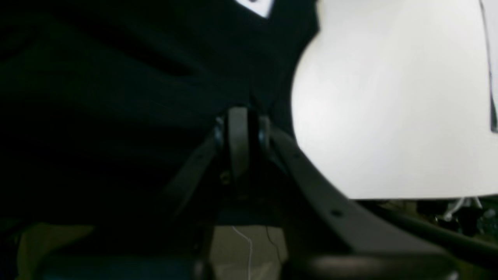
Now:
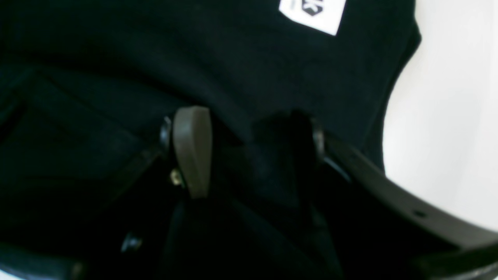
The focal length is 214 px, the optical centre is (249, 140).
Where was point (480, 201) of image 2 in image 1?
[390, 72]
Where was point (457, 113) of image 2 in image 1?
[379, 20]
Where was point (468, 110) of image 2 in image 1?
[384, 19]
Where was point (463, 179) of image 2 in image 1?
[381, 58]
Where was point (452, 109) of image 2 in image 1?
[376, 17]
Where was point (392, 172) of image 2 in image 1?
[345, 49]
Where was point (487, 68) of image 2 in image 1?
out of view
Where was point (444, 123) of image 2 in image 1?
[372, 25]
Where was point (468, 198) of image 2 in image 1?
[384, 69]
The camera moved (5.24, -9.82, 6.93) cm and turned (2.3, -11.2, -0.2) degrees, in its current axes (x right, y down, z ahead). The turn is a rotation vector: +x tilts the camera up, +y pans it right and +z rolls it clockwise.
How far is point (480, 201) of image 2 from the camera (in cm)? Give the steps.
Match in image 1: (390, 72)
Lens distortion: small
With the camera's turn undone = (390, 72) rotated by (-2.3, 11.2, 0.2) degrees = (458, 71)
Parallax in y = 71 - 201 = -130 px
Pixels from centre = 71 - 140 = -69 px
Depth = (focal length * move down - pixels from centre * move ahead) / parallax = (214 * (-9.82) - (-69) * 6.93) / (-130) = (-2101.48 - (-478.17)) / (-130) = -1623.31 / (-130) = 12.5 cm
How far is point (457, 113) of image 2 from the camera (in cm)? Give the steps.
Match in image 1: (379, 20)
Lens distortion: small
With the camera's turn undone = (379, 20) rotated by (-2.3, 11.2, 0.2) degrees = (441, 14)
Parallax in y = 14 - 113 = -99 px
Pixels from centre = 14 - 140 = -126 px
Depth = (focal length * move down - pixels from centre * move ahead) / parallax = (214 * (-9.82) - (-126) * 6.93) / (-99) = (-2101.48 - (-873.18)) / (-99) = -1228.3 / (-99) = 12.4 cm
